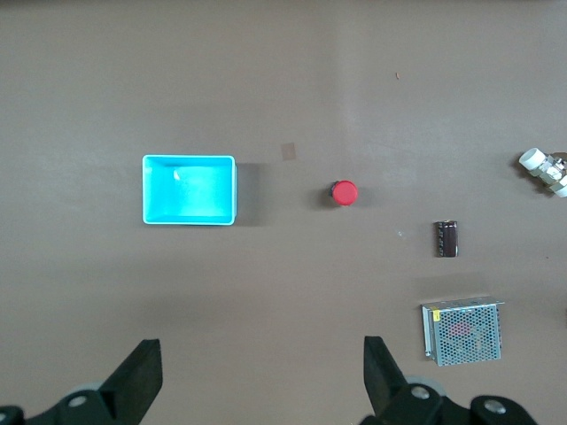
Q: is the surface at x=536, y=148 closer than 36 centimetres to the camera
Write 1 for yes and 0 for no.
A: 0
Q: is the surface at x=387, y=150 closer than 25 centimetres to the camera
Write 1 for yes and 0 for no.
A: 0
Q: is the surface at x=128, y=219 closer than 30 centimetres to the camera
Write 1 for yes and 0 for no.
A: 0
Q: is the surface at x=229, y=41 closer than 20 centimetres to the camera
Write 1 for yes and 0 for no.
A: 0
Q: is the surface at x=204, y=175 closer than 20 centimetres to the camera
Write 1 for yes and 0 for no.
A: 0
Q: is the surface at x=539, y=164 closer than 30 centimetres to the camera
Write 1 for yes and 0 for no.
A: 0
